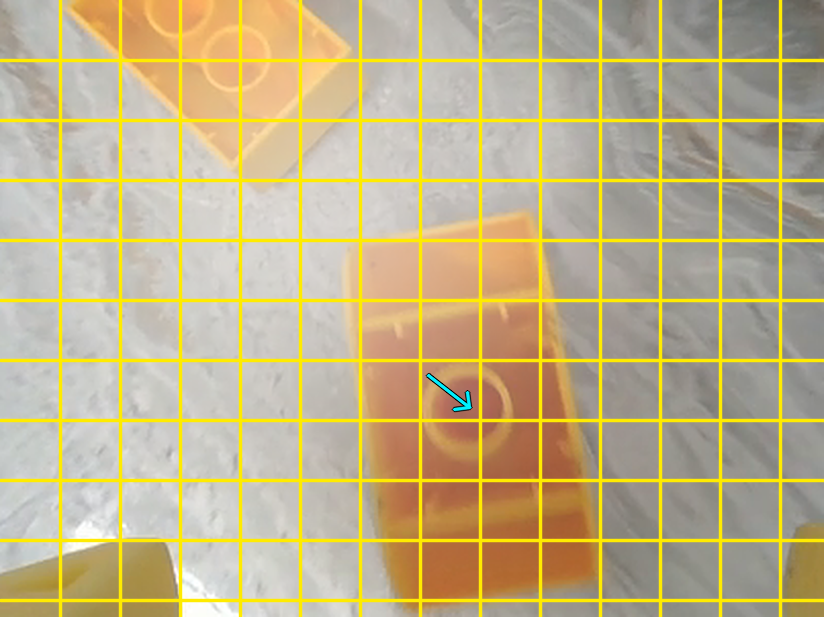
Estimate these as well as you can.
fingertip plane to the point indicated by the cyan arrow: 3.3 centimetres
